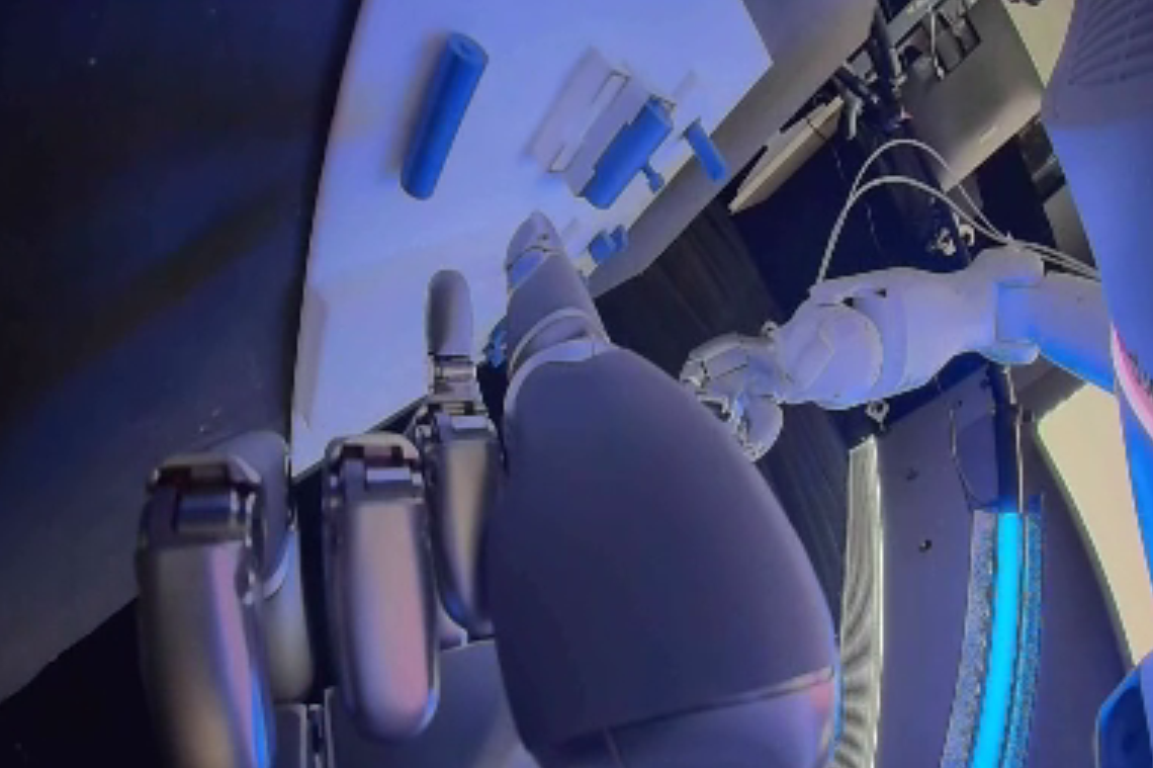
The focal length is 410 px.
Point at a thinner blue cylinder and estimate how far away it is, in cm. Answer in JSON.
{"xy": [453, 80], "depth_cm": 10.8}
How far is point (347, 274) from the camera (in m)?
0.17
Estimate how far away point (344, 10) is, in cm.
8.3
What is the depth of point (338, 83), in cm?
10.0
